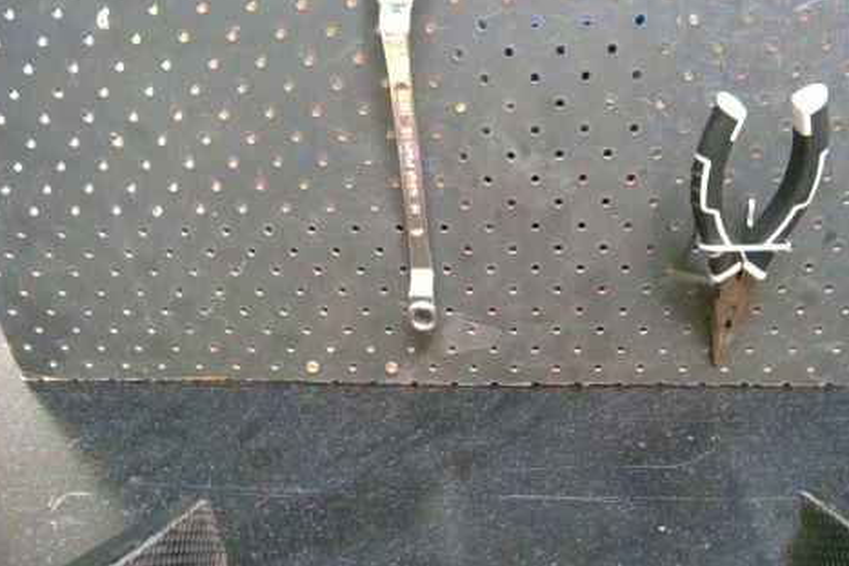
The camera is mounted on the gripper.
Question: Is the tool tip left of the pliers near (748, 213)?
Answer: yes

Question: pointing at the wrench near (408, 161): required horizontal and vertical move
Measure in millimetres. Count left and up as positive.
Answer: (60, 6)

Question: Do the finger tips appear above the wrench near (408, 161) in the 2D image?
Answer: no

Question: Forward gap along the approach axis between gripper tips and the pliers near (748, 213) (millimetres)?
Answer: 250

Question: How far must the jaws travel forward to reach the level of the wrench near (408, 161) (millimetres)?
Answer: 247

